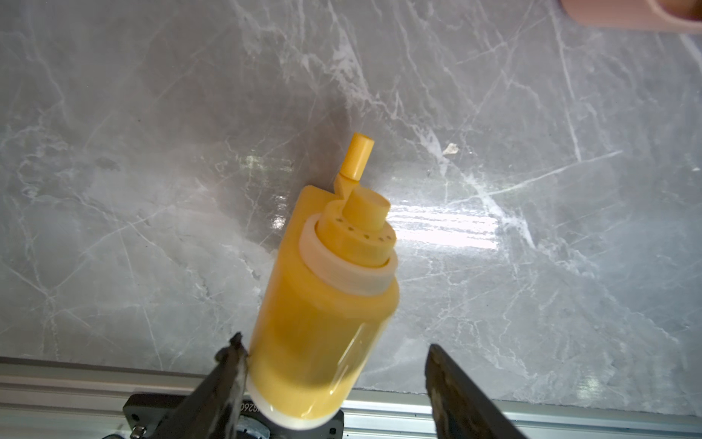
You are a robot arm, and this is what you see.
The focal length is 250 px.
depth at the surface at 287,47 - 116 millimetres
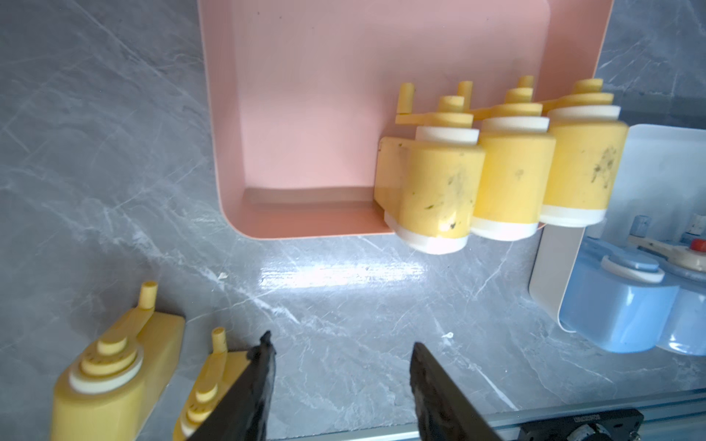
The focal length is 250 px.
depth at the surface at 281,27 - 178 millimetres
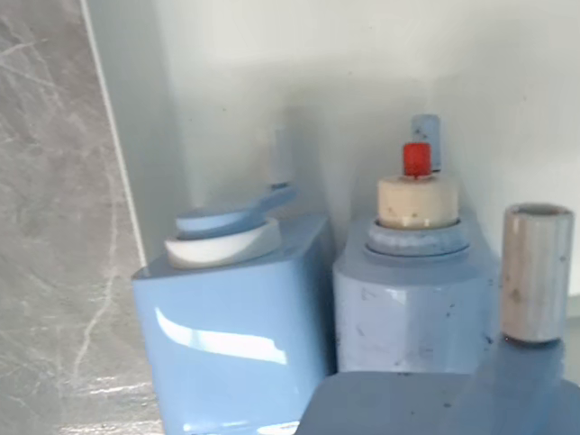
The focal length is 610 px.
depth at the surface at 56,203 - 286 millimetres
